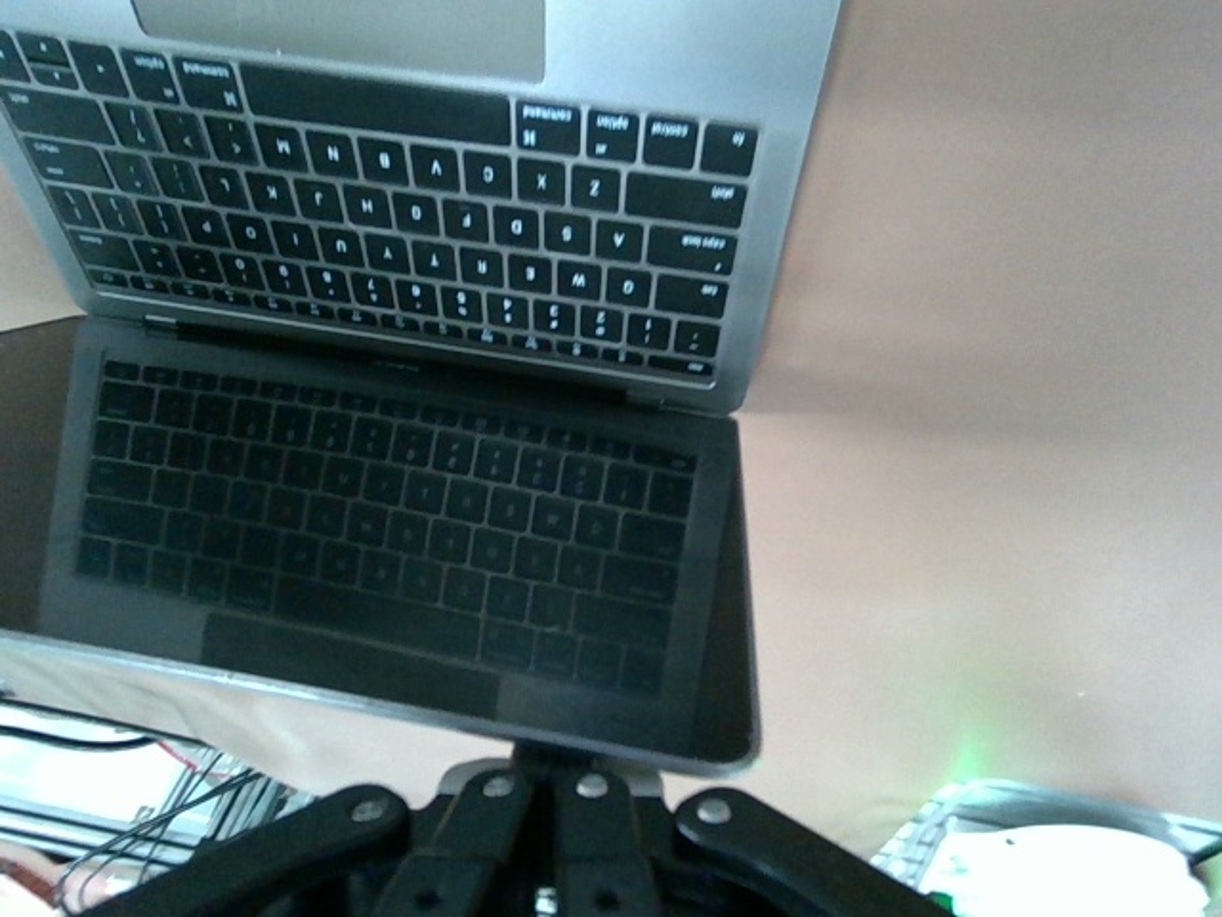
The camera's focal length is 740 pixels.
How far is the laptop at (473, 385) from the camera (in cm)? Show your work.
Physical span ~ 26.4 cm
Edges: (69, 385), (745, 385)
Span in pixels = 745 - 69 = 676 px
Depth = focal length * physical span / span in pixels = 740 * 26.4 / 676 = 28.9 cm
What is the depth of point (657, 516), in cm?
25.0
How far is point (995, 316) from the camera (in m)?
0.271
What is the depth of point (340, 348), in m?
0.320
